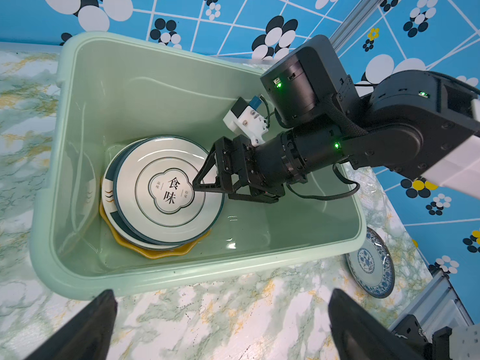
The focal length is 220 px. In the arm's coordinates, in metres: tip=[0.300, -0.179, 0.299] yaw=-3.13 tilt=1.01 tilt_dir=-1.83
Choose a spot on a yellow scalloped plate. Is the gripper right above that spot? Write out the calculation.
Yellow scalloped plate: at (152, 255)
Going straight down, the gripper lands at: (144, 300)
Offset right in the image ~ 0.002 m
Offset up in the image ~ 0.058 m
Image right, in the arm's axes = (cos(yaw), sin(yaw)) = (cos(-3.13), sin(-3.13)) = (-1.000, -0.012)
Image up, in the arm's axes = (-sin(yaw), cos(yaw)) = (0.012, -1.000)
Move = offset right * image right + offset up * image up = 0.002 * (-1.000, -0.012) + 0.058 * (0.012, -1.000) = (-0.001, -0.058) m
New position = tip + move = (0.300, -0.179) + (-0.001, -0.058) = (0.299, -0.237) m
Distance to move = sqrt((-0.001)**2 + (-0.058)**2) = 0.058 m
Lined up (within 0.02 m)? 0.058 >= 0.02, so no
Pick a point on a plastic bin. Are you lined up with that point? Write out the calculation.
Plastic bin: at (139, 88)
Going straight down, the gripper lands at: (144, 300)
Offset right in the image ~ -0.058 m
Offset up in the image ~ 0.242 m
Image right, in the arm's axes = (cos(yaw), sin(yaw)) = (cos(-3.13), sin(-3.13)) = (-1.000, -0.012)
Image up, in the arm's axes = (-sin(yaw), cos(yaw)) = (0.012, -1.000)
Move = offset right * image right + offset up * image up = -0.058 * (-1.000, -0.012) + 0.242 * (0.012, -1.000) = (0.061, -0.241) m
New position = tip + move = (0.300, -0.179) + (0.061, -0.241) = (0.361, -0.420) m
Distance to move = sqrt(0.061**2 + (-0.241)**2) = 0.249 m
Lined up (within 0.02 m)? 0.249 >= 0.02, so no
